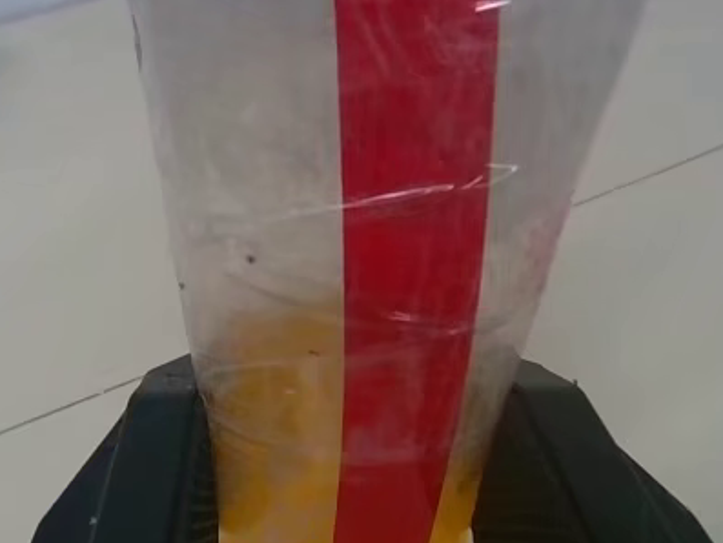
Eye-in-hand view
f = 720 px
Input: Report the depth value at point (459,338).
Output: around 67 mm
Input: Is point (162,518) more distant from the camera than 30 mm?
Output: yes
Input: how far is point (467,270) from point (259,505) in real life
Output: around 34 mm
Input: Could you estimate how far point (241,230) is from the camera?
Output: around 64 mm
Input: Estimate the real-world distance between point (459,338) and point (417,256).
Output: around 9 mm
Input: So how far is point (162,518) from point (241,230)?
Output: around 26 mm
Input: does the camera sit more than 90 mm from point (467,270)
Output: no
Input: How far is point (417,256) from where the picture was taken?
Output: around 64 mm
